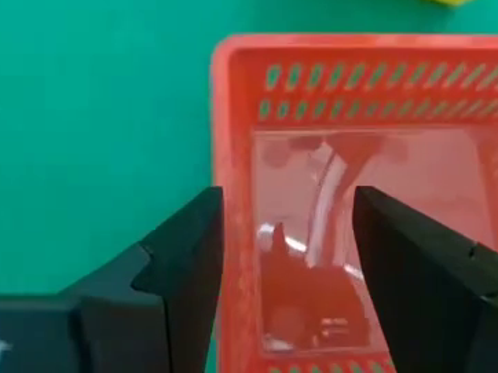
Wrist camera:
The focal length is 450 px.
1. Horizontal alignment with the askew red basket at (450, 180) requires moving which way, left or right?
Right.
2. Approach-axis distance from fingertips to the askew red basket at (450, 180), please. [centimetres]
Roughly 6.5 cm.
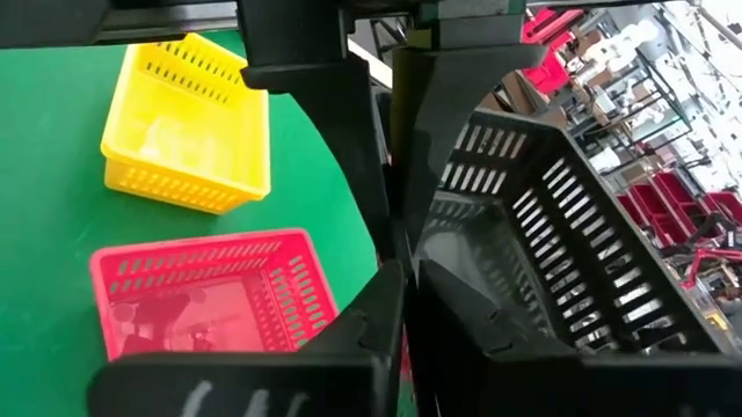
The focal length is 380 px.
3. Horizontal alignment with the red-pink basket at (204, 289) requires moving which way, left or right?
Left.
4. Approach-axis distance from fingertips to the red-pink basket at (204, 289), please. [centimetres]
Roughly 14.0 cm.
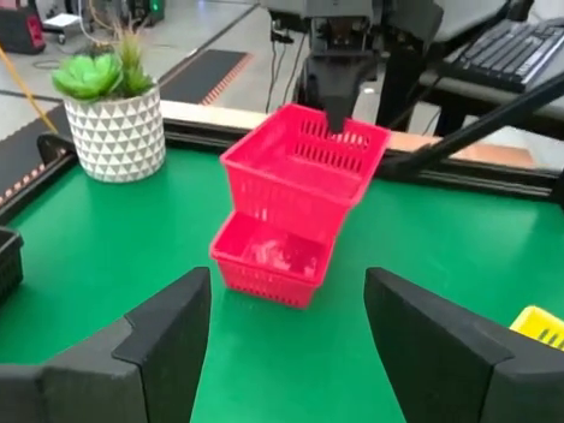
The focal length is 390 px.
5. Horizontal alignment with the red basket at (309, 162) requires moving which way, left or right?
Right.
6. Approach-axis distance from fingertips to the red basket, please. [centimetres]
Roughly 32.0 cm.
